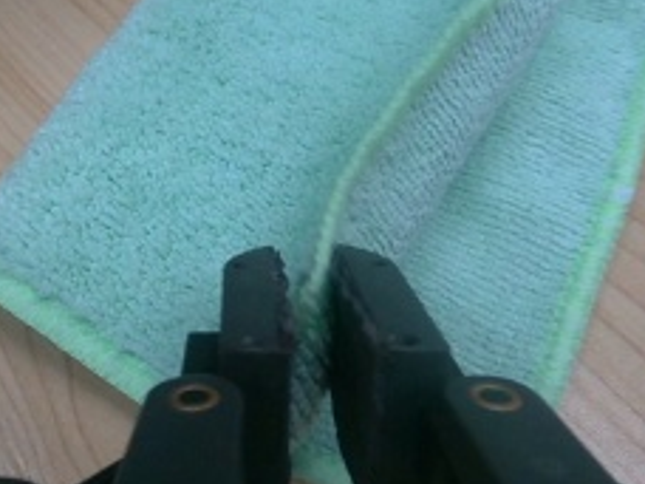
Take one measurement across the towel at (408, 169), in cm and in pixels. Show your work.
Real size ≈ 13.6 cm
Opposite edges: (94, 58), (612, 241)
Size in pixels = √((612 − 94)² + (241 − 58)²) = 549 px
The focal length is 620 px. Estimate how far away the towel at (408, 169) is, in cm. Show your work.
Distance from the camera = focal length × real size / size in pixels = 620 × 13.6 / 549 = 15.4 cm
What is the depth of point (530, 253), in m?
0.137
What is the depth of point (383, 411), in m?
0.073
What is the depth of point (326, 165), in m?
0.143
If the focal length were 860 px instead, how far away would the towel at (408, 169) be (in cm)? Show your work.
Distance from the camera = focal length × real size / size in pixels = 860 × 13.6 / 549 = 21.3 cm
